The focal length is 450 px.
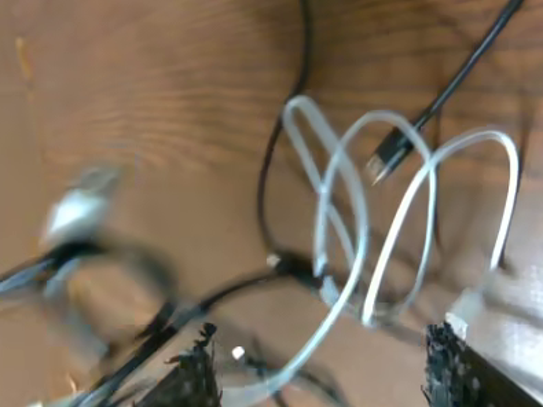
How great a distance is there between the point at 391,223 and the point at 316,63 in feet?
0.338

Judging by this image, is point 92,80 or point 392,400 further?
point 92,80

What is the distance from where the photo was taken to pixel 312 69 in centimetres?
26.7

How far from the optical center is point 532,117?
173 millimetres

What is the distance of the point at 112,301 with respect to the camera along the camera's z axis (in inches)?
28.19

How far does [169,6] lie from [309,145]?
199mm

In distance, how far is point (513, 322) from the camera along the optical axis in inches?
7.71

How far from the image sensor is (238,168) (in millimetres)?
352

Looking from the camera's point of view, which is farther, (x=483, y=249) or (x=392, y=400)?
(x=392, y=400)

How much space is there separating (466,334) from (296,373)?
0.550 feet

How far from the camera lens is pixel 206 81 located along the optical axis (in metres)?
0.363

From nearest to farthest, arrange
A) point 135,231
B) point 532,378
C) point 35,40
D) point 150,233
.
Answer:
1. point 532,378
2. point 150,233
3. point 135,231
4. point 35,40

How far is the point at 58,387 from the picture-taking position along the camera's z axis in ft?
2.989

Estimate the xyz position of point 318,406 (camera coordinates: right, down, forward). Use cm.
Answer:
(3.6, 15.5, 33.4)

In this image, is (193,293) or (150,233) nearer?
(193,293)

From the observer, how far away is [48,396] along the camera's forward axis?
0.899 m

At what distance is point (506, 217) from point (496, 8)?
0.288 feet

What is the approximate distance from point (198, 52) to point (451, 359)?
335 mm

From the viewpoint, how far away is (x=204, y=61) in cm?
36.1

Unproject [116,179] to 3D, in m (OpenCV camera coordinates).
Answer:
(-0.194, -0.030, 0.580)

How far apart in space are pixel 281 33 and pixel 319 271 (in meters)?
0.156

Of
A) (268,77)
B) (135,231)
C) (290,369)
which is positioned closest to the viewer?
(268,77)

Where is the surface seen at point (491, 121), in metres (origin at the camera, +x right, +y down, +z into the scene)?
(0.095, -0.036, 0.187)
